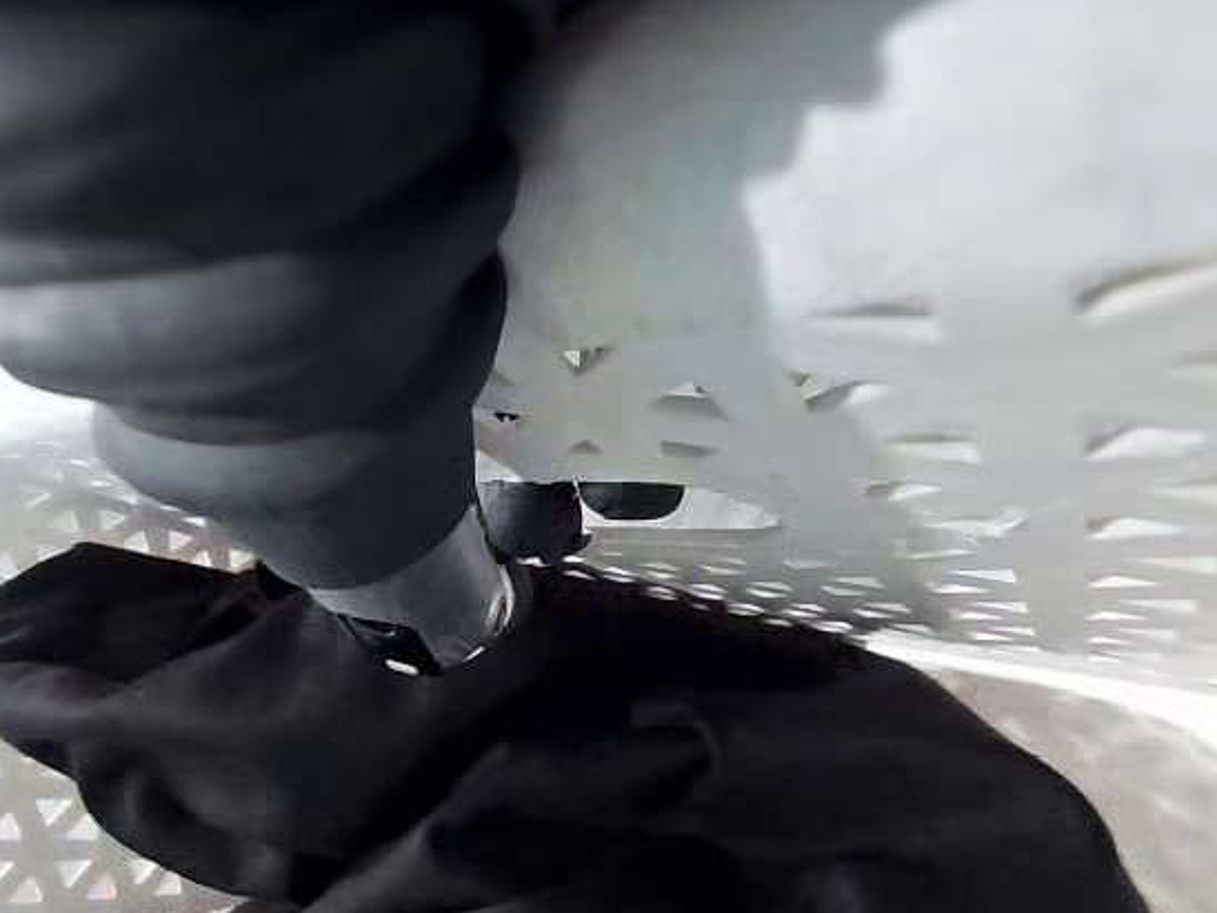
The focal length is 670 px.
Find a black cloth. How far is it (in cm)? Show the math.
Pixel: (667, 814)
Endpoints: (77, 780), (1108, 835)
Span in the image = sqrt((1108 - 77)^2 + (835 - 780)^2) = 1032 px
Physical span ≈ 18.1 cm
Distance from the camera = focal length * physical span / span in the image = 670 * 18.1 / 1032 = 11.8 cm
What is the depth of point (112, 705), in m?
0.12
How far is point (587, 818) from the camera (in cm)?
11.4
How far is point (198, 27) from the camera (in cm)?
3.7
